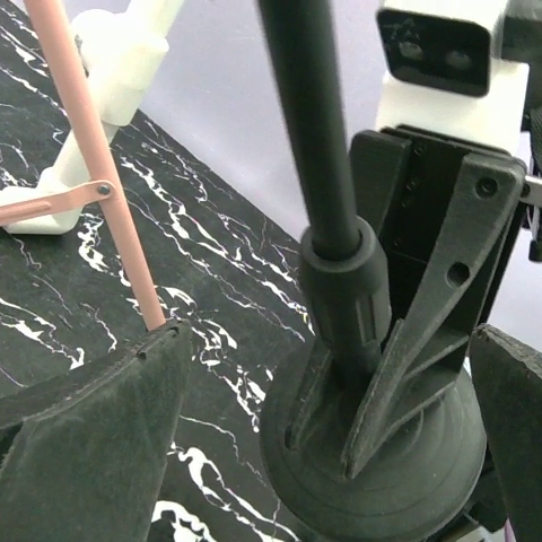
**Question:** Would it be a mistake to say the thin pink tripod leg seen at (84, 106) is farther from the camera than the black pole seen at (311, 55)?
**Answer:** No.

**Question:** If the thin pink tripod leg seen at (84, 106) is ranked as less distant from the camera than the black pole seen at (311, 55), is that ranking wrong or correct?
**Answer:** Wrong.

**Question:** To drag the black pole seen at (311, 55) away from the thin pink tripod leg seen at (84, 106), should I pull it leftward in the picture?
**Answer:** No.

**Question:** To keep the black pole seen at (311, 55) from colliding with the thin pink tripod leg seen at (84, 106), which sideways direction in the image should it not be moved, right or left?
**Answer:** Left.

